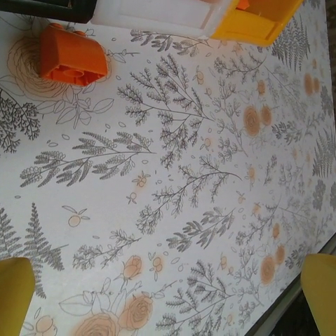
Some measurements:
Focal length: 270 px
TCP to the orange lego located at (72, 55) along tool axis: 4.0 inches
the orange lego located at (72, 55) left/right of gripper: left
